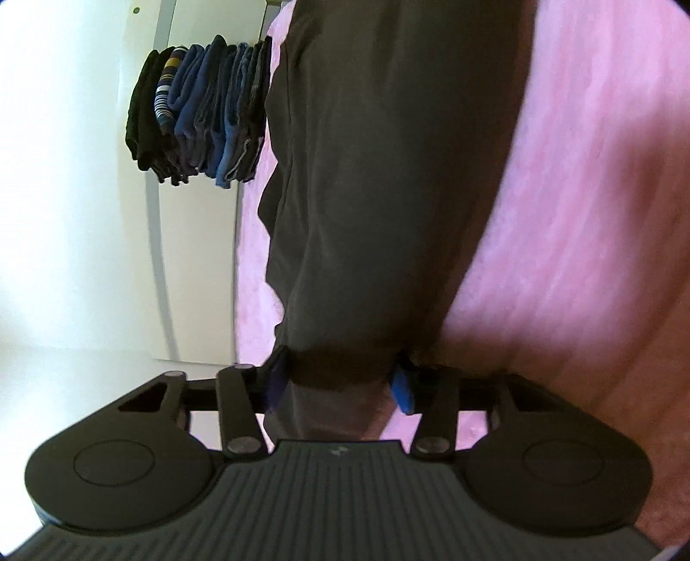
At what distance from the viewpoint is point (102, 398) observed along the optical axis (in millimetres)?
1124

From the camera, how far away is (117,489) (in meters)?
0.041

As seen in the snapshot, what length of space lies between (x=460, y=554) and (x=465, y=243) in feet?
0.334

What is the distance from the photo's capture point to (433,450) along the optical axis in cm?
6.1

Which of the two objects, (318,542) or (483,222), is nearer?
(318,542)

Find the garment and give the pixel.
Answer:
(388,173)

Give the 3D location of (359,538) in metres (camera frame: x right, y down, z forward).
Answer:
(0.003, 0.040, 0.040)

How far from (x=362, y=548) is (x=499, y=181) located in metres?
0.111

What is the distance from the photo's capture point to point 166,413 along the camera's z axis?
69 mm

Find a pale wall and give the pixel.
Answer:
(65, 173)

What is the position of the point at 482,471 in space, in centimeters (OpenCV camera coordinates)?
(2.7, 3.6, 5.2)

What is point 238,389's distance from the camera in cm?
8.9

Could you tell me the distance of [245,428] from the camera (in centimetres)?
6.9

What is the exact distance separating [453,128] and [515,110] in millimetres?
24

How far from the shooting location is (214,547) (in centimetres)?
3.5

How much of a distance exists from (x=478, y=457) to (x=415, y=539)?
0.079 feet

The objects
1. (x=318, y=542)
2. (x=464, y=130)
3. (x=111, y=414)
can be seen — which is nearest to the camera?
(x=318, y=542)

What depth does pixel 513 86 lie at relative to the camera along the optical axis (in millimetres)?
82

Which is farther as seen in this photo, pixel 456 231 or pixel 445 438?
pixel 456 231
